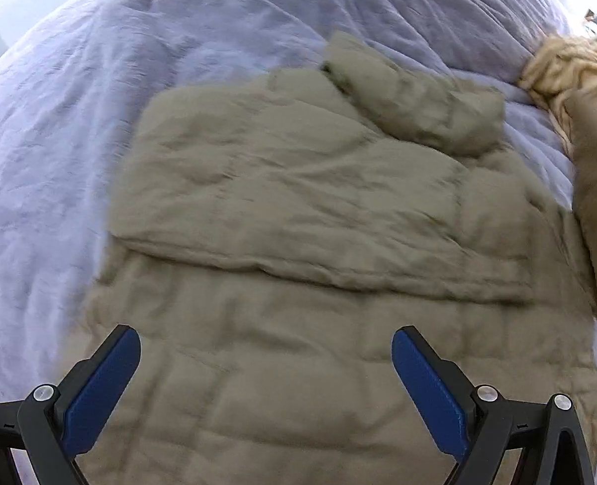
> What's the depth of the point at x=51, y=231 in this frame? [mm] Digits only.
231
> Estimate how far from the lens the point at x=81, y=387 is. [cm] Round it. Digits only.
6
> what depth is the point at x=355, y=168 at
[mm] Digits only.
249
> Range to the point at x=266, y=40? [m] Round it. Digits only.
0.37
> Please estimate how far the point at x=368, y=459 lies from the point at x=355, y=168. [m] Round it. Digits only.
0.22
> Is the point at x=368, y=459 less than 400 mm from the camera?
yes
